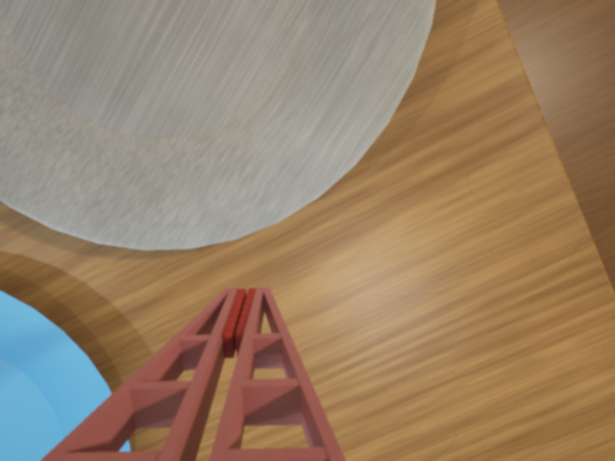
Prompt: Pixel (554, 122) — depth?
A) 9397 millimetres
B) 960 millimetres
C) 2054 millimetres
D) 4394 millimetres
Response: B

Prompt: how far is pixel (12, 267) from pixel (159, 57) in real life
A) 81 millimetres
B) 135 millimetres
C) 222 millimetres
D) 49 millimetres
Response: B

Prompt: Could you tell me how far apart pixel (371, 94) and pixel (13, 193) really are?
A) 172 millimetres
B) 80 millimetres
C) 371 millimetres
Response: A

